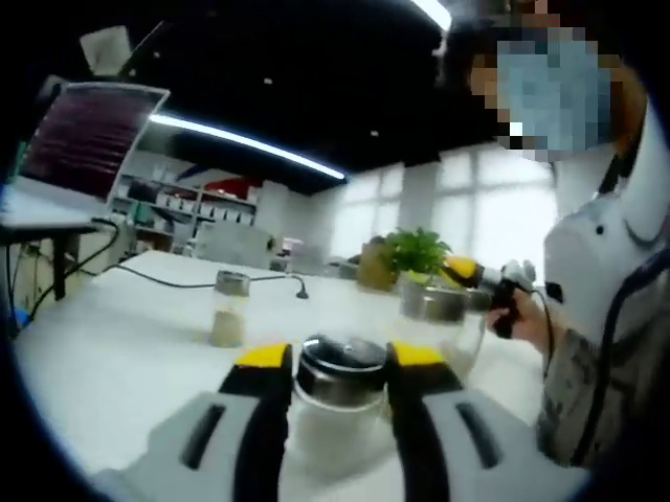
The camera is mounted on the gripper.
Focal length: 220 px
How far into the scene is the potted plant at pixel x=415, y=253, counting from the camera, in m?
1.03
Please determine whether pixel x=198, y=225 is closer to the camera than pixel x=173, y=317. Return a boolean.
False
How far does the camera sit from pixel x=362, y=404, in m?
0.08
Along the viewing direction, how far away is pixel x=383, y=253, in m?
1.19
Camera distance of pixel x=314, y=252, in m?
2.98
